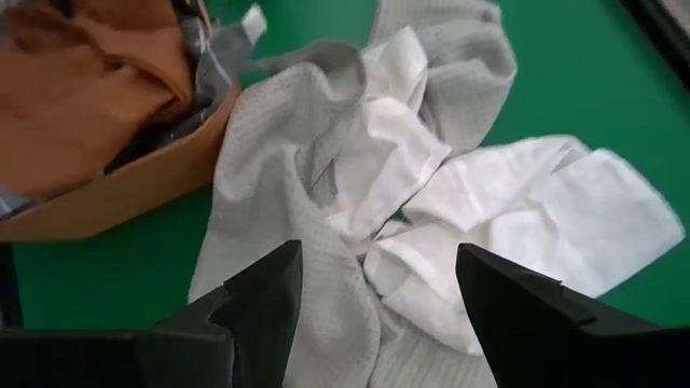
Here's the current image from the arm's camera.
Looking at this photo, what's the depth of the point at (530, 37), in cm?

Approx. 37.3 cm

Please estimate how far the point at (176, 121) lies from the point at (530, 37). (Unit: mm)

Approx. 362 mm

